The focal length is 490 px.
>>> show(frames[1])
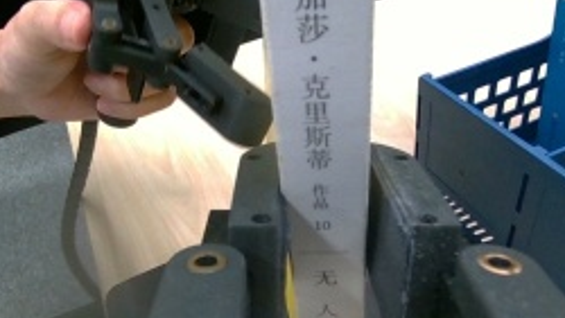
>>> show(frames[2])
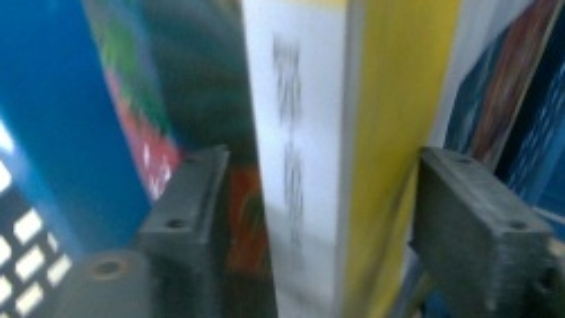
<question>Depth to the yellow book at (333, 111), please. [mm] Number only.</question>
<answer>68</answer>
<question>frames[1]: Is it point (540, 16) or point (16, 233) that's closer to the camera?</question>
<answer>point (540, 16)</answer>
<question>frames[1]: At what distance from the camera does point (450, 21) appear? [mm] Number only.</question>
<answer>524</answer>
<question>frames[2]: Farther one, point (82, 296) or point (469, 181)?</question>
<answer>point (469, 181)</answer>
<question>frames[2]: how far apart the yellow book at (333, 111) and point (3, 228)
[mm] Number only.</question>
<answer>171</answer>
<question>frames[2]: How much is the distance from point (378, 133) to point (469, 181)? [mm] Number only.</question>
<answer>17</answer>
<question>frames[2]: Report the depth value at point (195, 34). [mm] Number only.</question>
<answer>92</answer>
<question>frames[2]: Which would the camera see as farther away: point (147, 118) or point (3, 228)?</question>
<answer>point (3, 228)</answer>
